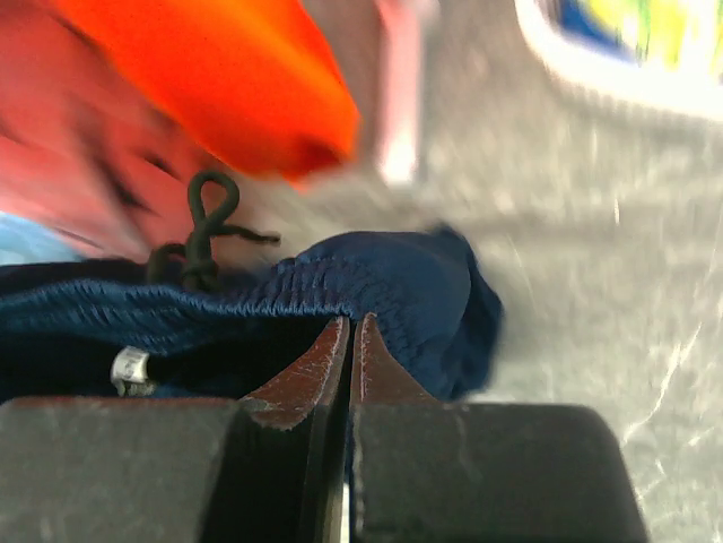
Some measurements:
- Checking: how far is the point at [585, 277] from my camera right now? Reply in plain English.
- 35.6 centimetres, roughly.
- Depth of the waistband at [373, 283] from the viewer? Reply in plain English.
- Somewhere near 17.9 centimetres.
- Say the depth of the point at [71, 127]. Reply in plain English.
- Its depth is about 35.4 centimetres.
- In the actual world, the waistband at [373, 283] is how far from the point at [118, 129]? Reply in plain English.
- I'd say 34.5 centimetres.
